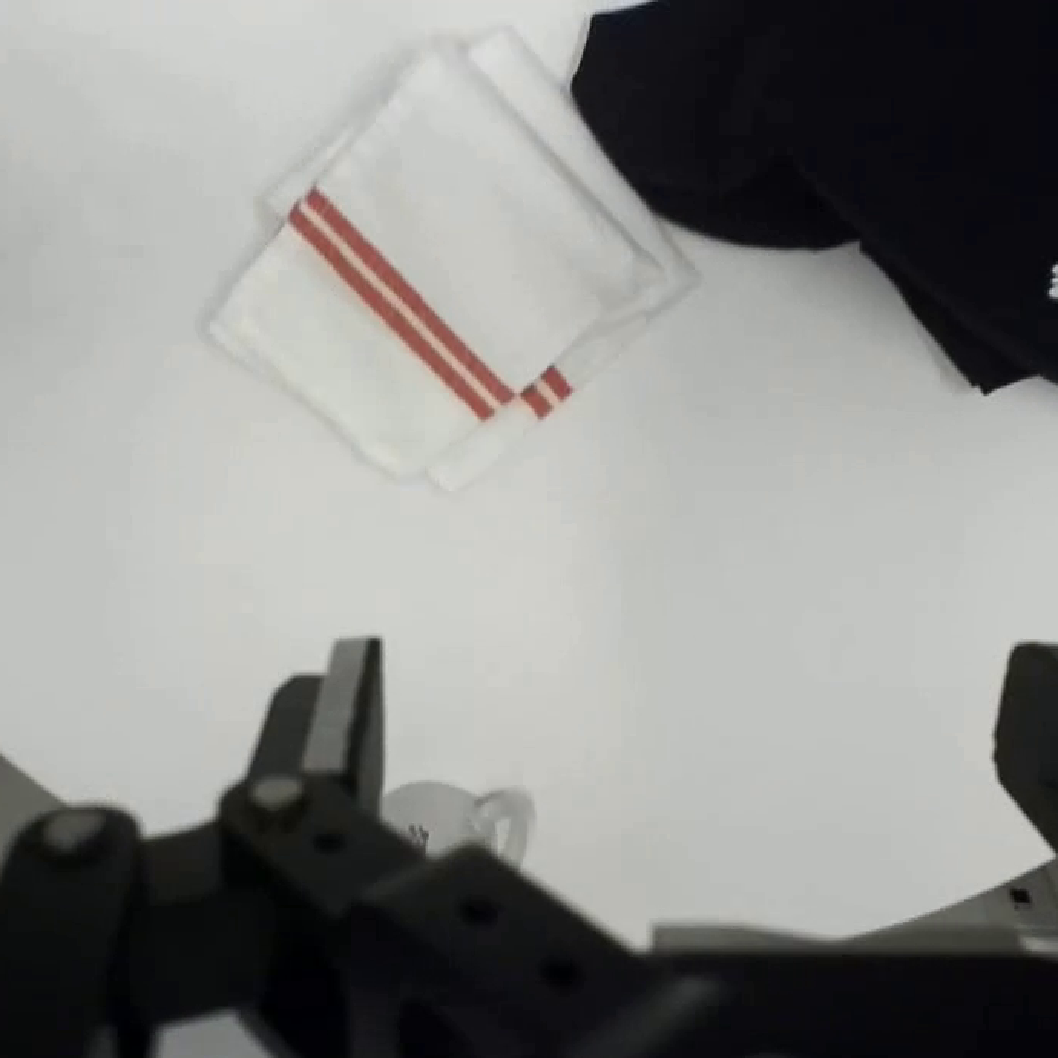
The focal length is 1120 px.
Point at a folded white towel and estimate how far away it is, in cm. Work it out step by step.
Location: (476, 230)
Edges: (300, 401), (587, 135)
Span in pixels = sqrt((587 - 300)^2 + (401 - 135)^2) = 391 px
Physical span ≈ 18.6 cm
Depth = focal length * physical span / span in pixels = 1120 * 18.6 / 391 = 53.3 cm
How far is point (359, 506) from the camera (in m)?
0.62
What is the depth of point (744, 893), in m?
0.74
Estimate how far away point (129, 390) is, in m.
0.60
